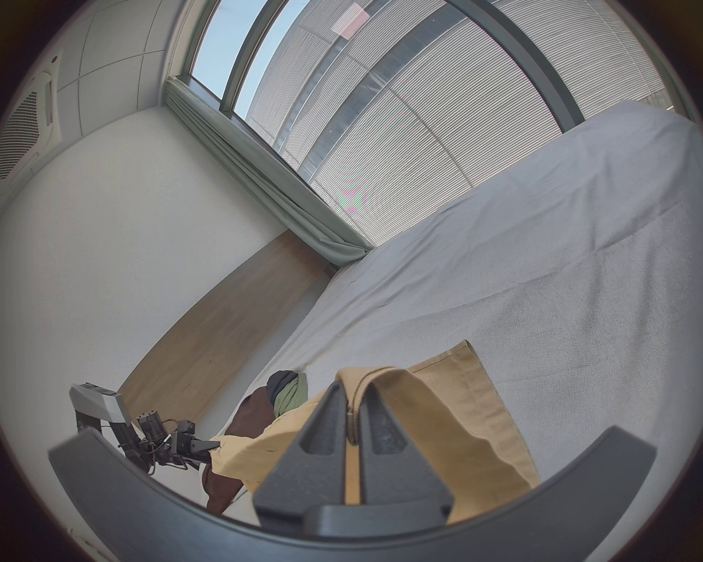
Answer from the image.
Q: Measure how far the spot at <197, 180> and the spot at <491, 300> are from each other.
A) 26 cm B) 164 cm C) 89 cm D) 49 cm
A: B) 164 cm
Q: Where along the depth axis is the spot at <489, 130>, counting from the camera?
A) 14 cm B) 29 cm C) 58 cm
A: C) 58 cm
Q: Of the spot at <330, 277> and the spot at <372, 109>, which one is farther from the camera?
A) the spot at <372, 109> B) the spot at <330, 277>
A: B) the spot at <330, 277>
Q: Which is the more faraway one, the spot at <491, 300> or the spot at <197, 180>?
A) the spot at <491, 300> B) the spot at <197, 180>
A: B) the spot at <197, 180>
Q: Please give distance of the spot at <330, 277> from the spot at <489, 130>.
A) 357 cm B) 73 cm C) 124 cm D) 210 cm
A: C) 124 cm
